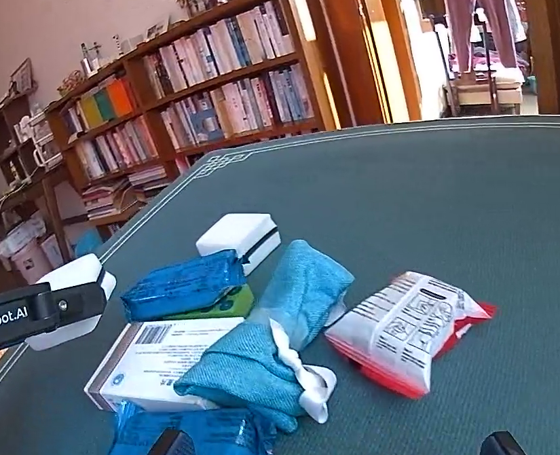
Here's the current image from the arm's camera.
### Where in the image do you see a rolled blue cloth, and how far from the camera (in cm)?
(280, 328), 19.2 centimetres

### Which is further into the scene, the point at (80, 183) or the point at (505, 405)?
the point at (80, 183)

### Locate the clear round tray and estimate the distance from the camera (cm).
clear round tray not found

